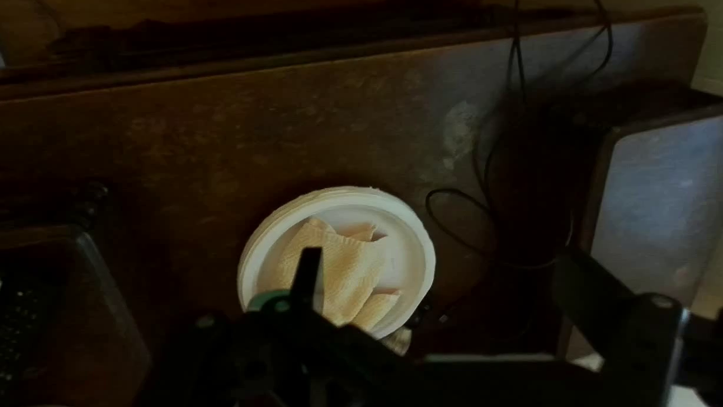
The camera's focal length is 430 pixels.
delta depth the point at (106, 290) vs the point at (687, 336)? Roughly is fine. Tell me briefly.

Around 11 in, I think.

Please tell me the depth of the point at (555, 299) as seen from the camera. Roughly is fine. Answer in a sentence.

Its depth is about 6 in.

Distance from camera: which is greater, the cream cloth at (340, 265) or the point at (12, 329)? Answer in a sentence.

The cream cloth at (340, 265) is the more distant one.

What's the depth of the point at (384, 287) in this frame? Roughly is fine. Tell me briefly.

Somewhere near 23 in.

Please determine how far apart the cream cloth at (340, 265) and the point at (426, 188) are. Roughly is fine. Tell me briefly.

~6 in

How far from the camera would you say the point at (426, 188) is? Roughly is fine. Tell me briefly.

Maybe 22 in.

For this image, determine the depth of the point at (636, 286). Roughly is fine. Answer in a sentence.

The depth is 23 in.

